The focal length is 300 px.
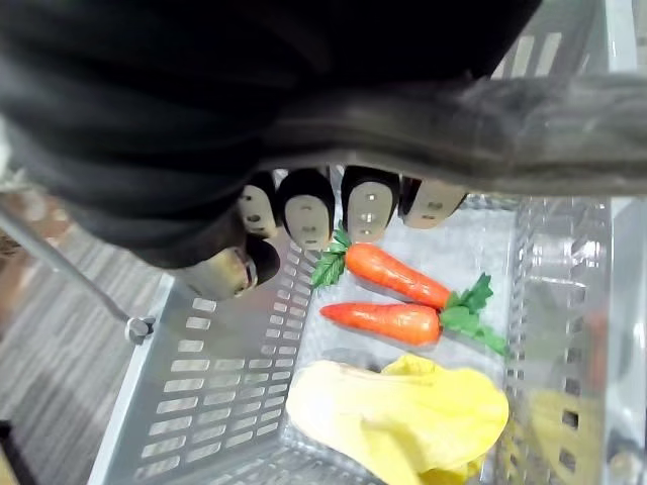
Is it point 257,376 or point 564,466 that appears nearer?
point 564,466

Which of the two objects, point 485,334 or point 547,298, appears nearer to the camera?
point 547,298

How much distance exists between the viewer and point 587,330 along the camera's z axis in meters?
0.148

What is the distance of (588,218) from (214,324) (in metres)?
0.237

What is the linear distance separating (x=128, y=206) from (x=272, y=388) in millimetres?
285

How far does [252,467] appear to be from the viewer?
0.259 m

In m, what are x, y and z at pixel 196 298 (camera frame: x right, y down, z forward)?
(-0.080, 0.030, 0.205)

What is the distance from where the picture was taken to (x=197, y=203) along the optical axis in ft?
0.213

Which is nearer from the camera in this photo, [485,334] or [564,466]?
[564,466]

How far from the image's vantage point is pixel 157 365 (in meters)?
0.186

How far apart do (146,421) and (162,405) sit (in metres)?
0.012

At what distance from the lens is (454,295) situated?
0.988 feet

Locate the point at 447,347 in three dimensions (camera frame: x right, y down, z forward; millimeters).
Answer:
(133, 93, 306)

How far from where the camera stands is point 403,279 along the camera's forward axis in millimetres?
322

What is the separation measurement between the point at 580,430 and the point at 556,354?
0.049m

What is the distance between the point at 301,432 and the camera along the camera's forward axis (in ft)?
0.964

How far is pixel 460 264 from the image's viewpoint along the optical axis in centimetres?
32.2
